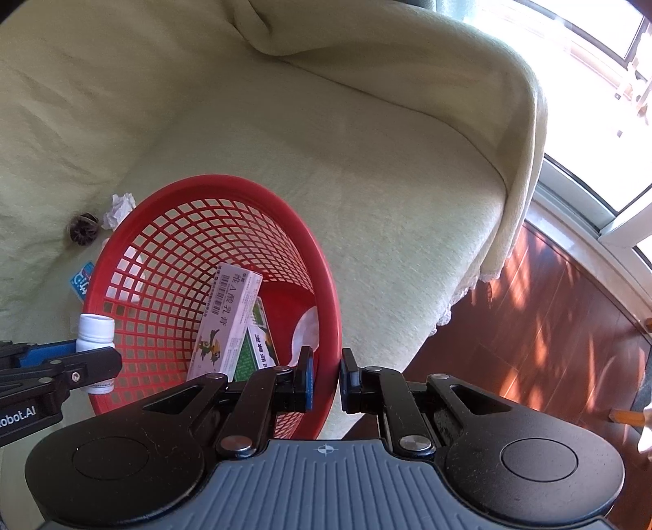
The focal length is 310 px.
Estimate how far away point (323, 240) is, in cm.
37.5
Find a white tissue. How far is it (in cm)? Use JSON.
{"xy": [123, 205], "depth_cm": 40.0}
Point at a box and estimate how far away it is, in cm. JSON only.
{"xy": [225, 323], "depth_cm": 26.1}
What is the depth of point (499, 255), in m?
0.515
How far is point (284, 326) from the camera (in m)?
0.328
